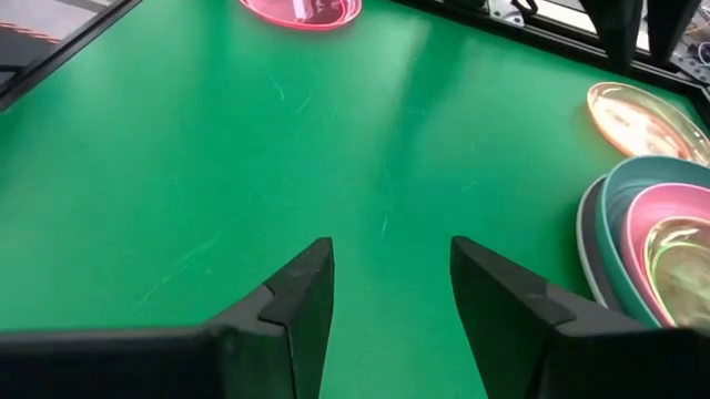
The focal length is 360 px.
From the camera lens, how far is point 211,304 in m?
0.217

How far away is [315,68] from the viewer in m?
0.368

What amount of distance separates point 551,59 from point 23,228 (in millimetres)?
580

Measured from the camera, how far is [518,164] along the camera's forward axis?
348 mm

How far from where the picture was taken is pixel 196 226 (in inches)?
9.56

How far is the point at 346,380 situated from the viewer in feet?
0.681

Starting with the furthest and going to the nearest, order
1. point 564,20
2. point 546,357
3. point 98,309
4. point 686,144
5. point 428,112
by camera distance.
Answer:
1. point 564,20
2. point 686,144
3. point 428,112
4. point 98,309
5. point 546,357

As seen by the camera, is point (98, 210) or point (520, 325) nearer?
point (520, 325)

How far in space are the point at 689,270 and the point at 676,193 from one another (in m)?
0.068

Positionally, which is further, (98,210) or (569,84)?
(569,84)

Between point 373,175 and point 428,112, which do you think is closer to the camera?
point 373,175

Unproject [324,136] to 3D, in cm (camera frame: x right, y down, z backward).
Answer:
(-2.6, -5.6, -31.5)

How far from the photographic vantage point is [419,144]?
1.097 ft

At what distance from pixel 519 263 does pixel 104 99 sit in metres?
0.355

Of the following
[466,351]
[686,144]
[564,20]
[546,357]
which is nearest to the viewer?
[546,357]

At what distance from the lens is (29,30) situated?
0.310 metres

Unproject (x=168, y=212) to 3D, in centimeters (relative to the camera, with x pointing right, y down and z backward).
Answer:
(-12.7, 0.8, -24.5)

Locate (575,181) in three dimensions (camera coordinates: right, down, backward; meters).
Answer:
(0.216, -0.019, -0.351)

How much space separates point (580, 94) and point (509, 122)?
143 millimetres

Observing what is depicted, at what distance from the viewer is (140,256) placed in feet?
0.735

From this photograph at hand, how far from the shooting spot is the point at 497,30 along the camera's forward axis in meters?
0.492

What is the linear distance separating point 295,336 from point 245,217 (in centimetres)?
20.2

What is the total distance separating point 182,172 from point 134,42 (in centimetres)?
16.4
